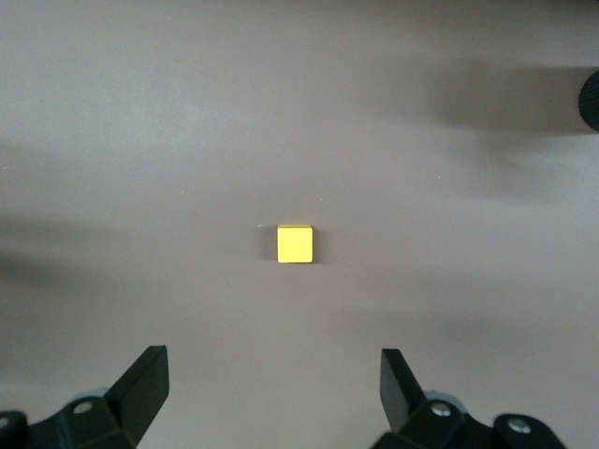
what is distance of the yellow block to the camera 514 mm
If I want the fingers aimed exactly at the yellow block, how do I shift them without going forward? 3 mm to the right / 2 mm up
